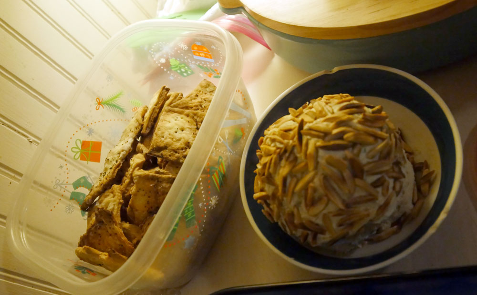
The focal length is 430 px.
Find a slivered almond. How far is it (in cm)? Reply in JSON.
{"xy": [370, 131], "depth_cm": 24.2}
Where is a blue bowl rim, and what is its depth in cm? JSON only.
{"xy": [424, 235], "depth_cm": 23.8}
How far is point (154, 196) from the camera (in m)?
0.318
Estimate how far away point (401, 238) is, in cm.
25.2
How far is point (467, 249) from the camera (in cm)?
25.9
